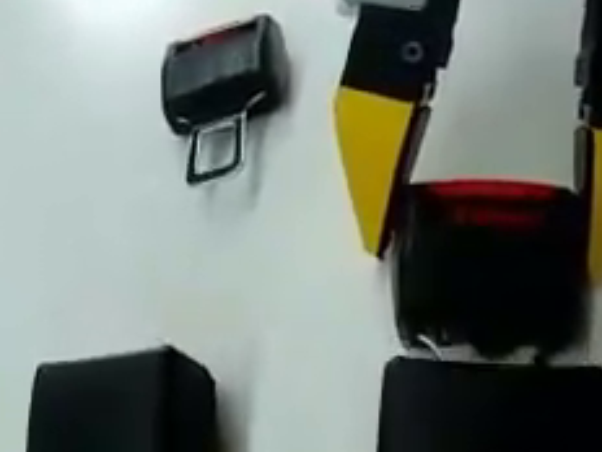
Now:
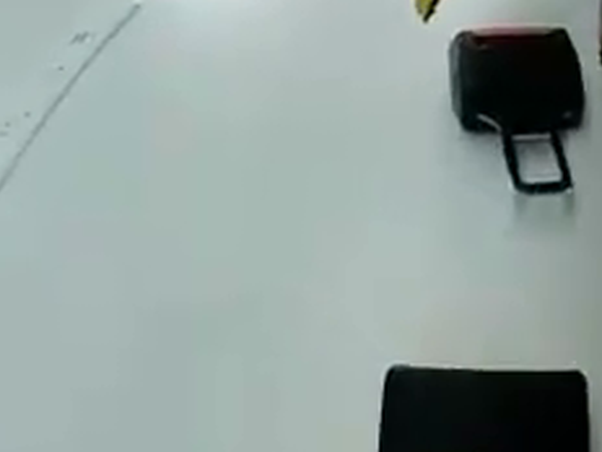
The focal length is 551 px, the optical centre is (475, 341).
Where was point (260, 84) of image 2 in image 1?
[47, 119]
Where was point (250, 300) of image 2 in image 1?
[10, 310]
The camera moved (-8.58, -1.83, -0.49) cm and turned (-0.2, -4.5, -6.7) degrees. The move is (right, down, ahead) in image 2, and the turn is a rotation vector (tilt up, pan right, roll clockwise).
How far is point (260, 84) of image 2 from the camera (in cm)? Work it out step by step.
Same point in image 1: (47, 119)
Lens distortion: too large to triangulate
Depth by eye ≈ 21.5 cm
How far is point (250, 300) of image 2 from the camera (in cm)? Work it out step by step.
Same point in image 1: (10, 310)
Lens distortion: too large to triangulate
Depth by eye ≈ 16.9 cm
